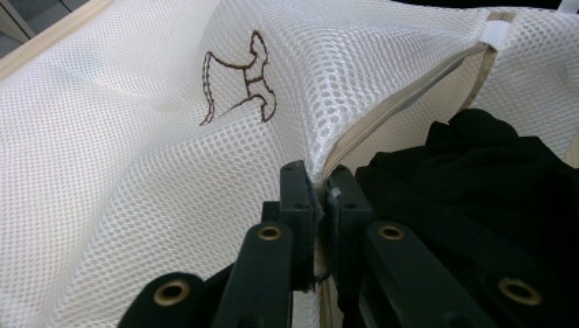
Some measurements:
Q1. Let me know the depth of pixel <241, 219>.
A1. Depth: 0.179 metres.

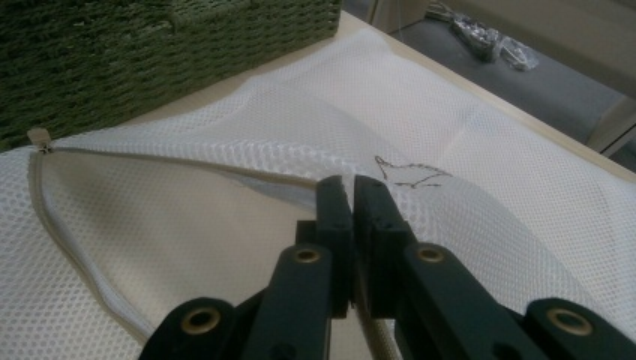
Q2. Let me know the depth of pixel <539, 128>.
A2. Depth: 0.367 metres.

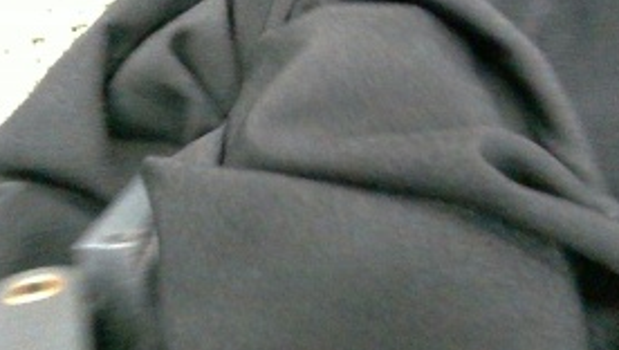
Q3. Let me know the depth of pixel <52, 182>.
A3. Depth: 0.101 metres.

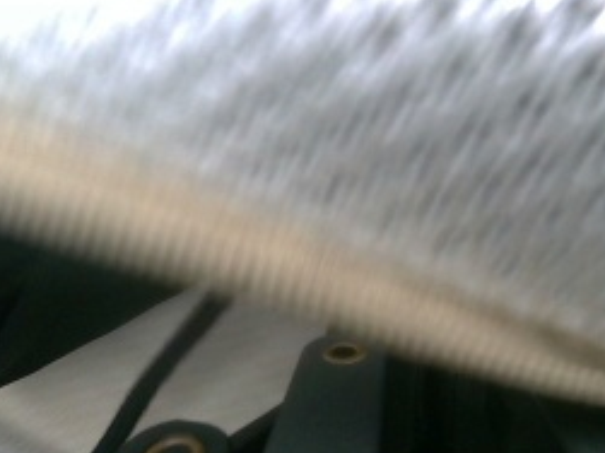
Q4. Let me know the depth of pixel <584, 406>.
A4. Depth: 0.060 metres.

